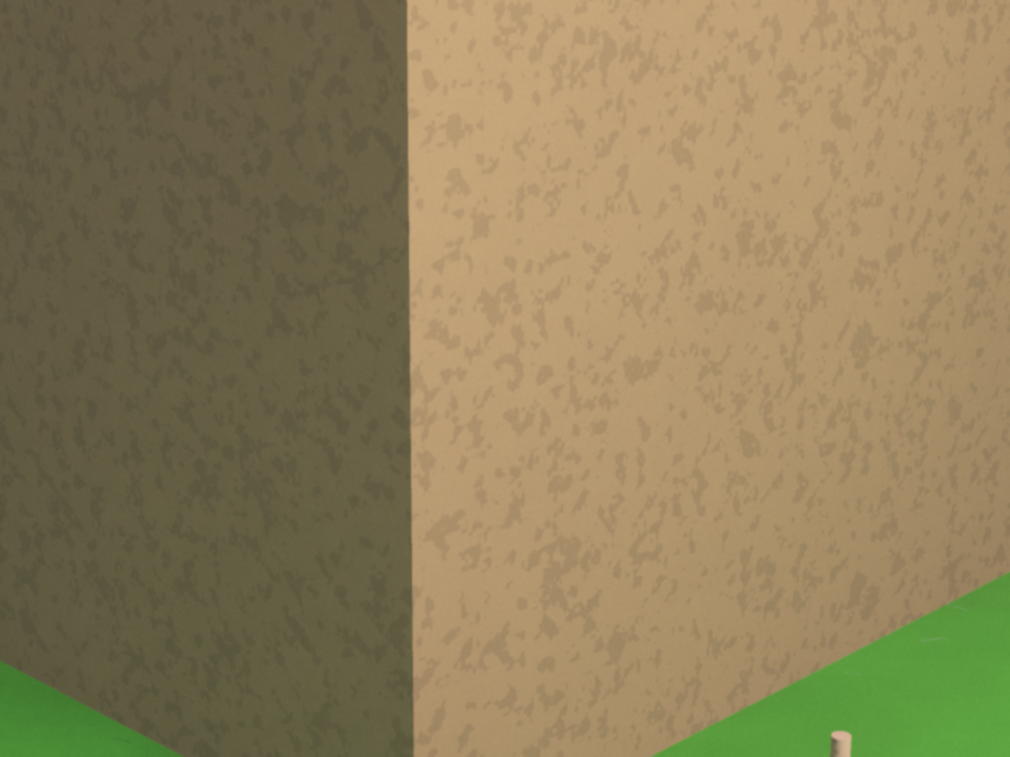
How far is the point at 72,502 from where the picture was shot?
15.93 inches

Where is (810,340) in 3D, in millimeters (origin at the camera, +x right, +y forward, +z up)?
(61, 407, 8)

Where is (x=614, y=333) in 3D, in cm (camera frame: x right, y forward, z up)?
(1.9, 36.2, 0.8)

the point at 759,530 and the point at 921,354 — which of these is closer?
the point at 759,530

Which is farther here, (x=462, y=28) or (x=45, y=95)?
(x=45, y=95)

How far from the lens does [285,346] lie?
0.348 meters

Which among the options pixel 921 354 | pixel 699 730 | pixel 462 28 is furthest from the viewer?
pixel 921 354

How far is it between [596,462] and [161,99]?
0.100 metres

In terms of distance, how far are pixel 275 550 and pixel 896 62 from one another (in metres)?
0.159

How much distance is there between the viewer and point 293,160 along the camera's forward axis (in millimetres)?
336

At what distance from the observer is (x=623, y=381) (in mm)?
367

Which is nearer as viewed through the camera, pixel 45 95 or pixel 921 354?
pixel 45 95

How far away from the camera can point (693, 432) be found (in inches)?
15.17

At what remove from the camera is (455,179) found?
1.067 ft

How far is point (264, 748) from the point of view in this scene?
0.376m

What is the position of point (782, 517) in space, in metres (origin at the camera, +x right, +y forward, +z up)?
(0.056, 0.413, -0.028)

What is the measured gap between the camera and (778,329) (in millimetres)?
399

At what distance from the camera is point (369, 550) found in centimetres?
34.3

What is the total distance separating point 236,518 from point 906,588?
165 millimetres

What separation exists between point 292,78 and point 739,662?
0.512 feet

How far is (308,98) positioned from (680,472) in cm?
10.5

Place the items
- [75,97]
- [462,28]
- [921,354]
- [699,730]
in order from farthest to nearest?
[921,354] > [699,730] > [75,97] > [462,28]

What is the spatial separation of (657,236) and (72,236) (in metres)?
0.111
